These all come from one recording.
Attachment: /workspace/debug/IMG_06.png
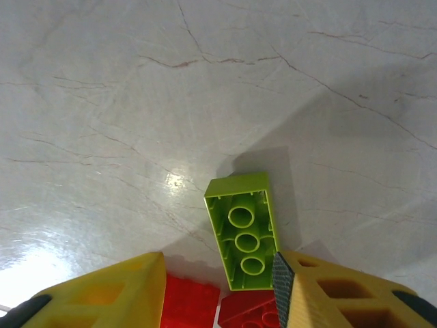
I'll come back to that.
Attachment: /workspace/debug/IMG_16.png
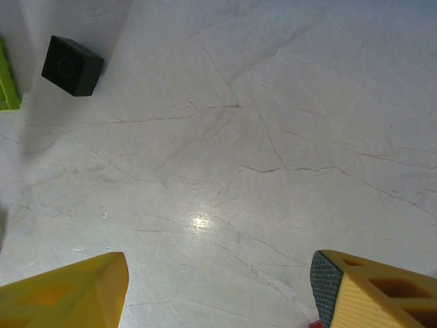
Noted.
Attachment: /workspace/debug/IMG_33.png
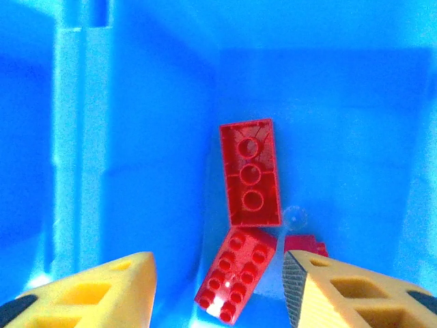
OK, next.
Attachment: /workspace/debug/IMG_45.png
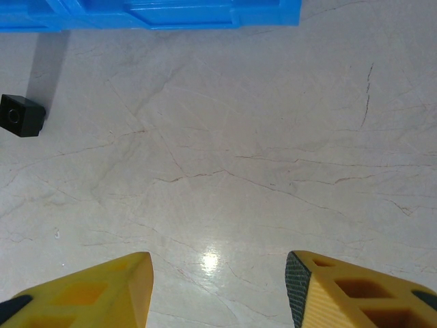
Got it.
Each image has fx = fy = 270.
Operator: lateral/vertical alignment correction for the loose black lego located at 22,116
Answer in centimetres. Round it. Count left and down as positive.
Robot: (+18, +0)
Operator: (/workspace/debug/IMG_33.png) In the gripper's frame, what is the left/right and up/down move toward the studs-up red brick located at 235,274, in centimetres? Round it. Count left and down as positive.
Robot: (-1, +7)
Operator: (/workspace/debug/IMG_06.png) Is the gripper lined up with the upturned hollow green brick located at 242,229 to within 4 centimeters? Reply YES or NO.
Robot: YES
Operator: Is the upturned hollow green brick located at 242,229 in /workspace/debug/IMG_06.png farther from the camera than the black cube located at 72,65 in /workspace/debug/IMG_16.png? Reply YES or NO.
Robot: NO
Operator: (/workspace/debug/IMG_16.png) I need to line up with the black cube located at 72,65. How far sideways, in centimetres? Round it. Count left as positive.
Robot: +11
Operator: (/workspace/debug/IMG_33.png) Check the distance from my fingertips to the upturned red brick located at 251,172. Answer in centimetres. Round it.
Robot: 8
